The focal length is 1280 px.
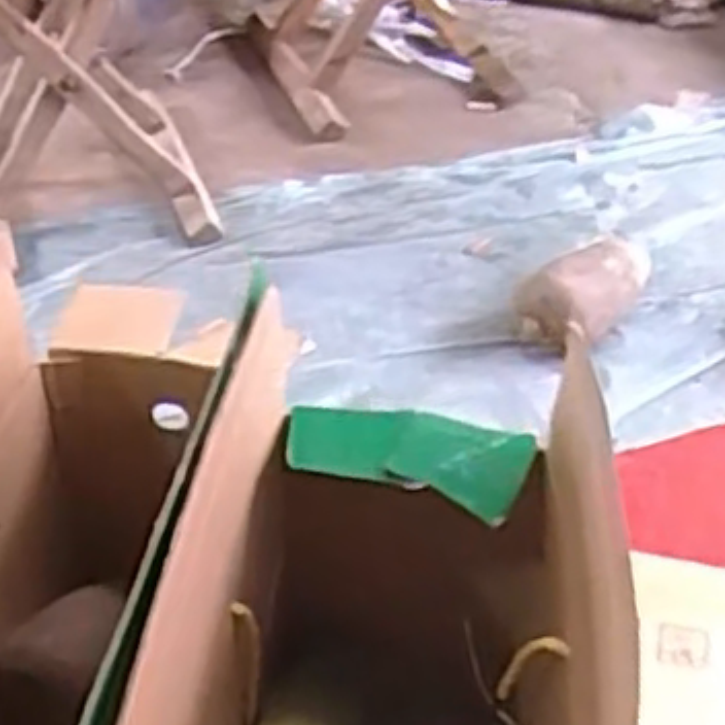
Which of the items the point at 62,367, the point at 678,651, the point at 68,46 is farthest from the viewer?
the point at 68,46

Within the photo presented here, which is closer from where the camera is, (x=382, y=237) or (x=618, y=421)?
(x=618, y=421)

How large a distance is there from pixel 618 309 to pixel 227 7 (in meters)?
0.847

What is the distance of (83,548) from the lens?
782 millimetres

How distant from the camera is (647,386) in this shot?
112.9 centimetres

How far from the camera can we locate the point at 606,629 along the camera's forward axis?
55.1cm

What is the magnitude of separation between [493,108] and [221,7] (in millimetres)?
450

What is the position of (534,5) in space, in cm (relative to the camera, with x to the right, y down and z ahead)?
(23.3, -48.6, 173.9)

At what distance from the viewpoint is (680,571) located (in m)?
0.945

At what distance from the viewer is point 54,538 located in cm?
77.9

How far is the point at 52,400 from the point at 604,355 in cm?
57.8

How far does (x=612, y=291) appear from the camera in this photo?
3.830 feet

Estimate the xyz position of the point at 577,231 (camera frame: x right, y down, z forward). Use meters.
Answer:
(0.220, -0.134, 1.318)

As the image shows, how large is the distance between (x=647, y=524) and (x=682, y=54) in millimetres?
837

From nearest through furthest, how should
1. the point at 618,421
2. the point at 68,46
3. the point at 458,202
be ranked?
the point at 618,421
the point at 68,46
the point at 458,202

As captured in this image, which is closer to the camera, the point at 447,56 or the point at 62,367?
the point at 62,367

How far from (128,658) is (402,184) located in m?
0.990

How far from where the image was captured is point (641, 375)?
1.140 meters

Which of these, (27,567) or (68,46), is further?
(68,46)

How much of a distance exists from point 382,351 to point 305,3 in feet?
2.282

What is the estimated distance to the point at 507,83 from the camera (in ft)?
5.110

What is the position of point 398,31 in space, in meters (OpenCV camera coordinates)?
(0.047, -0.435, 1.675)

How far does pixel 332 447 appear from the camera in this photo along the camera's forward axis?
0.649 meters
